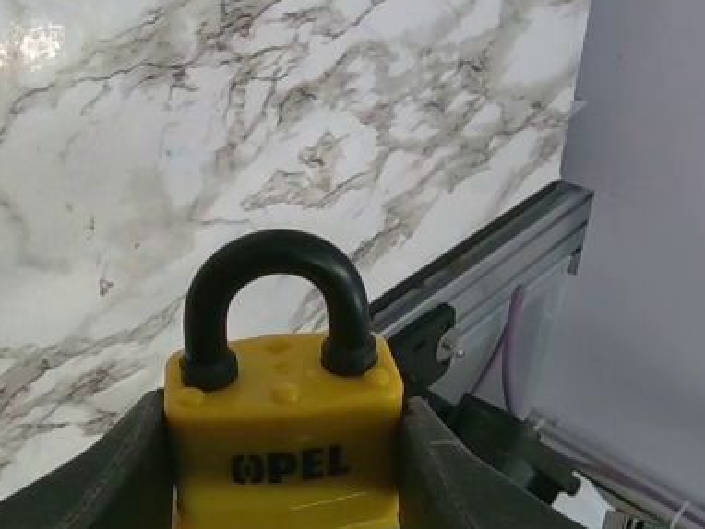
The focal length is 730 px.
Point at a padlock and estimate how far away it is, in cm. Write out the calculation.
Position in the image: (283, 423)
Endpoints: (164, 398), (402, 384)
Apparent span = √((402 − 164)² + (398 − 384)²) = 238 px
Physical span ≈ 4.3 cm
Distance = focal length × physical span ÷ apparent span = 730 × 4.3 ÷ 238 = 13.2 cm
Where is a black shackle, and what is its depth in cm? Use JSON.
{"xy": [262, 253], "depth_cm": 12.1}
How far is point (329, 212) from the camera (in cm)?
41.0
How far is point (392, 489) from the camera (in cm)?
14.0
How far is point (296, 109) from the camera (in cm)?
35.5
